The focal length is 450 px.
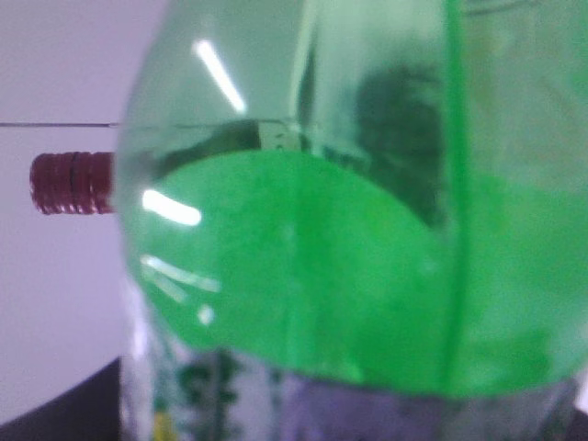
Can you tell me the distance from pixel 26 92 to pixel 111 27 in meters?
0.09

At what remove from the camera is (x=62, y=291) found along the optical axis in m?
0.45

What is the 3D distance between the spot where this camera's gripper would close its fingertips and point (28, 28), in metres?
0.39

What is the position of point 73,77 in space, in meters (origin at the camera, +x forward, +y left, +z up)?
(0.394, 0.193, 0.112)

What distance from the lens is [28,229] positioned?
0.42m

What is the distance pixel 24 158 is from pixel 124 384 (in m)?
0.40

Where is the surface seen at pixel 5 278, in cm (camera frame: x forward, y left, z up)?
(42.7, 27.4, -6.7)

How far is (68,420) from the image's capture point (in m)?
0.07

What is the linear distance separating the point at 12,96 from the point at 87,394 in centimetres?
40.4

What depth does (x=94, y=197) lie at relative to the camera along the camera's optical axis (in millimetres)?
207

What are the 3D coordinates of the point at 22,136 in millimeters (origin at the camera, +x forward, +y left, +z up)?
(404, 243, 63)

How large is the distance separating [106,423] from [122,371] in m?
0.02

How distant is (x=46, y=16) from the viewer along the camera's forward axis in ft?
1.25

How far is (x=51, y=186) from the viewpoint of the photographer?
203 mm

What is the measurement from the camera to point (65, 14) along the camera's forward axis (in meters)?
0.38

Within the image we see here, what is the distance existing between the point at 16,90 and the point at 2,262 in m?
0.16

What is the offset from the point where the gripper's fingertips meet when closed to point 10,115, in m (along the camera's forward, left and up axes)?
(0.277, 0.253, 0.113)

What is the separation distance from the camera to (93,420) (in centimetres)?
6.5

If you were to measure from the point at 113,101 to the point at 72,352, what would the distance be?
25.8 cm

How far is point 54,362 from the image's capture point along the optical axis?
46.5 centimetres
